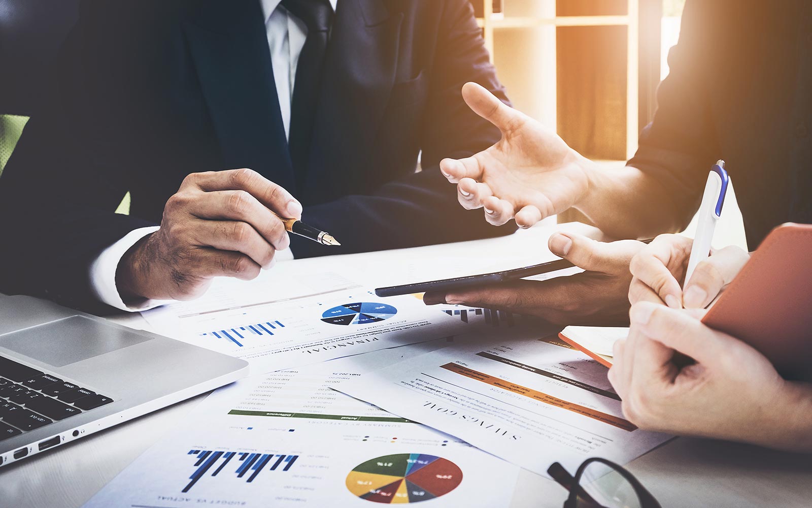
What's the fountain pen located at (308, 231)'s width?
1.0 cm
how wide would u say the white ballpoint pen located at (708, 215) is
1.2 cm
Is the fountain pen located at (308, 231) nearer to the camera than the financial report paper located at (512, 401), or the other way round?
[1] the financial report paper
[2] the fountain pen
[1] the financial report paper
